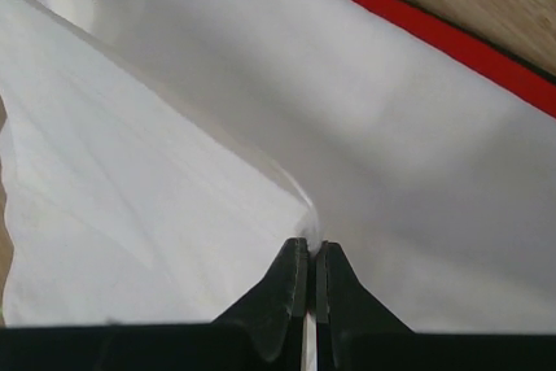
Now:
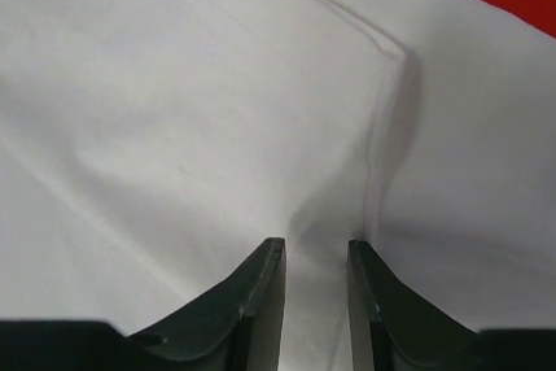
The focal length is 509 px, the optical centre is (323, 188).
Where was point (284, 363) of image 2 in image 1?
[310, 363]
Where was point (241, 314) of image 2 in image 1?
on the gripper
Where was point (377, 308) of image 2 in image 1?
on the gripper
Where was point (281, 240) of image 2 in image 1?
moved
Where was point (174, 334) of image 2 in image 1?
on the gripper
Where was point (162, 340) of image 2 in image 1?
on the gripper
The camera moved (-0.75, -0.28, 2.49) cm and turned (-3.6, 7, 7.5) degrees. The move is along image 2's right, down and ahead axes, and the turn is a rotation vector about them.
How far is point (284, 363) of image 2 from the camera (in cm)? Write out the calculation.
In image 1: (310, 363)
Lens distortion: small
Corrected for the turn = (310, 363) rotated by (3.6, -7, -7.5) degrees = (269, 333)
Disparity in y = 333 - 363 = -30 px
Pixels from centre = 333 - 188 = 145 px
Depth = (focal length * move down - pixels from centre * move ahead) / disparity = (509 * (-0.28) - 145 * 2.49) / (-30) = (-142.52 - 361.05) / (-30) = -503.57 / (-30) = 16.8 cm
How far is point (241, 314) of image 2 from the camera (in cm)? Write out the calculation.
In image 1: it moves with the camera, so can't triangulate
Estimated depth: about 8.7 cm
